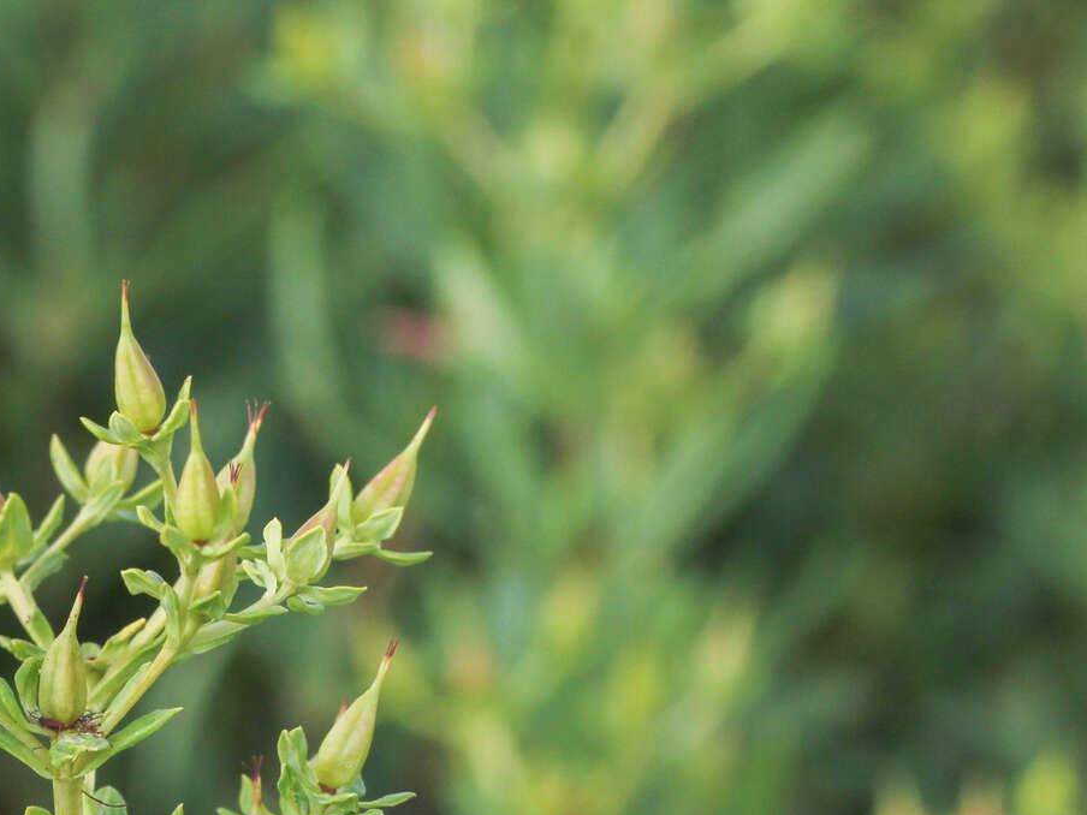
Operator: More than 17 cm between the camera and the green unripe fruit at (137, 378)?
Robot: yes
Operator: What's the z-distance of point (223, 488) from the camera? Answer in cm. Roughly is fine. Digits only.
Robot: 29
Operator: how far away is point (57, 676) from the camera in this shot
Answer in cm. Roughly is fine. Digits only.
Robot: 28
